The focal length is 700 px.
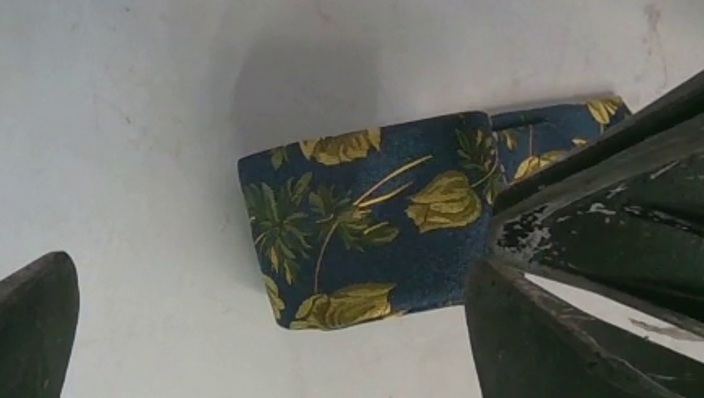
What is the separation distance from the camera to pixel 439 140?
211 mm

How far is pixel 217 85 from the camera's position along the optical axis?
9.46 inches

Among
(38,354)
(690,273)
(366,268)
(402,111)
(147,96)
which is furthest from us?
(402,111)

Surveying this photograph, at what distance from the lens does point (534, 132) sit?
290 millimetres

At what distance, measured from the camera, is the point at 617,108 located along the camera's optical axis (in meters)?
0.320

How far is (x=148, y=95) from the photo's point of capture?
0.229 meters

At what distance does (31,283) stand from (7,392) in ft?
0.069

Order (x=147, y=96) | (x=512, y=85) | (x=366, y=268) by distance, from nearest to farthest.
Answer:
(x=366, y=268) → (x=147, y=96) → (x=512, y=85)

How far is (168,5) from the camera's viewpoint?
23.1 centimetres

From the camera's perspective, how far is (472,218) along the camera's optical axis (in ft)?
0.686

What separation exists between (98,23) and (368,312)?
0.127 m

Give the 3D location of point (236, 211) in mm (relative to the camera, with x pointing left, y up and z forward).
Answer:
(42, -5, 246)

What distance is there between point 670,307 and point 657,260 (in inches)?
0.44

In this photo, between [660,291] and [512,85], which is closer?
[660,291]

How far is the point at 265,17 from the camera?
0.813 feet

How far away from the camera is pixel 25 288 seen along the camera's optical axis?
11.6 cm

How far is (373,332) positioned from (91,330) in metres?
0.107

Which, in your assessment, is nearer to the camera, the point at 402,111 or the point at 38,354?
the point at 38,354

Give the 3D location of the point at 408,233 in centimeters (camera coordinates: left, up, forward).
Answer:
(-1.6, -1.0, 20.5)

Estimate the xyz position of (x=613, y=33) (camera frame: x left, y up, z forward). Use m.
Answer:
(-0.116, 0.075, 0.326)

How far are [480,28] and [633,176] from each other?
0.144 meters

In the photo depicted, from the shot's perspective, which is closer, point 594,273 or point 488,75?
point 594,273

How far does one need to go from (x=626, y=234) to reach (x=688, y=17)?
224 mm
